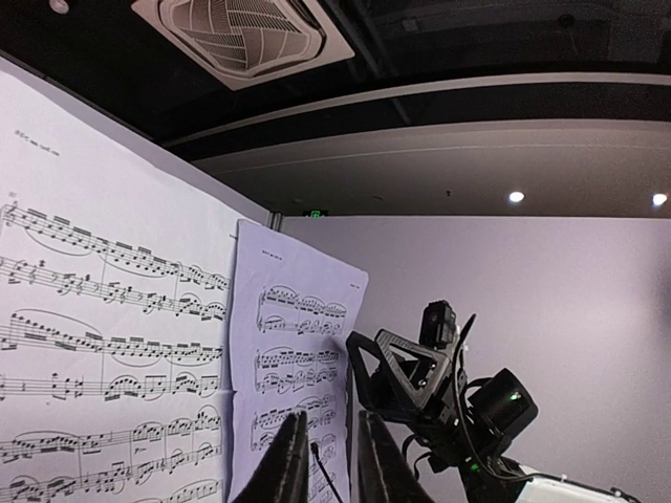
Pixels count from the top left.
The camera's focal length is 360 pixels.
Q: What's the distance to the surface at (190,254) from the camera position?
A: approximately 19.7 cm
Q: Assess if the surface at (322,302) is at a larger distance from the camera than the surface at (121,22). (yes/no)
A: no
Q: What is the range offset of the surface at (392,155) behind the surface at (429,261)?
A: approximately 199.4 cm
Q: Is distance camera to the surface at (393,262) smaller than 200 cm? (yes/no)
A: yes
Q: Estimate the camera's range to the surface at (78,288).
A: approximately 12.8 cm
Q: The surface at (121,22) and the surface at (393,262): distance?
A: approximately 233.7 cm
